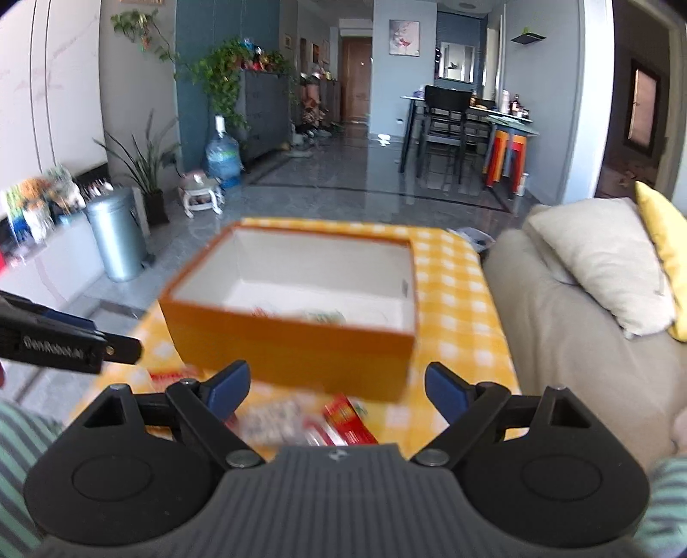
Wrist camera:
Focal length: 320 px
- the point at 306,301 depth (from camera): 510 mm
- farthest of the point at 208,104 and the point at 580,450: the point at 208,104
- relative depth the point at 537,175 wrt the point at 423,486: 2159 mm
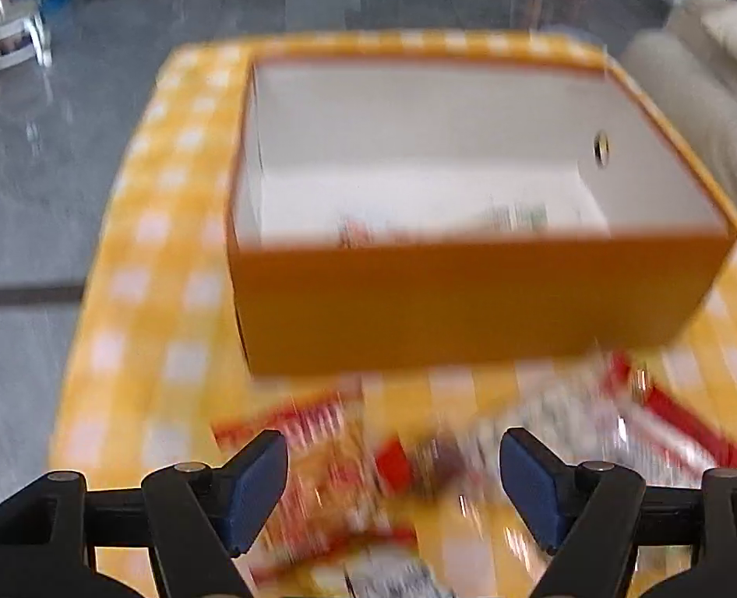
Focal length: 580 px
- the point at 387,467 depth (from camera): 285 mm
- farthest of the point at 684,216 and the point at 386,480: the point at 684,216
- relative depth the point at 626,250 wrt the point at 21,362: -516 mm
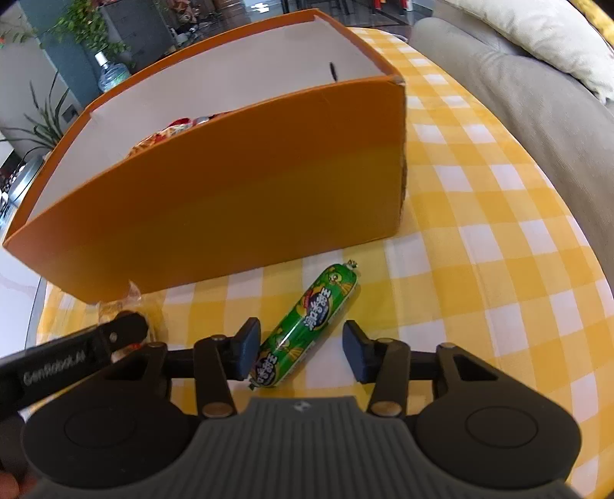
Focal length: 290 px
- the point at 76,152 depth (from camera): 224 mm
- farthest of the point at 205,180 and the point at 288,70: the point at 288,70
